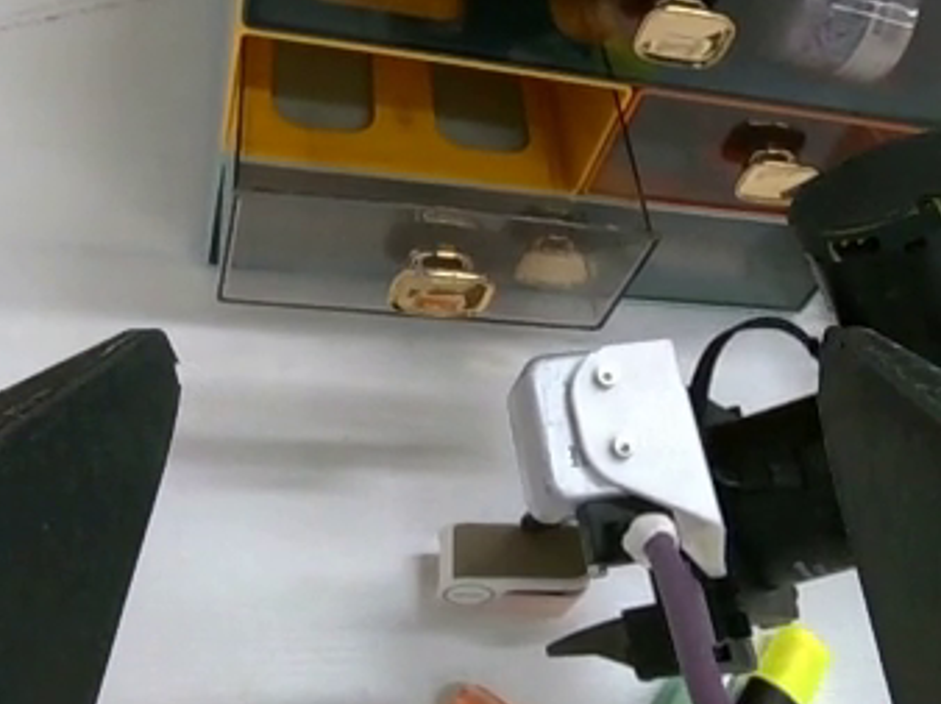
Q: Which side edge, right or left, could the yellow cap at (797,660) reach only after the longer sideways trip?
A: Left
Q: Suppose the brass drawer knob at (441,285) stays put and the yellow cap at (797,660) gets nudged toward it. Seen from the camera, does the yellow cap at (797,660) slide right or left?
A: Left
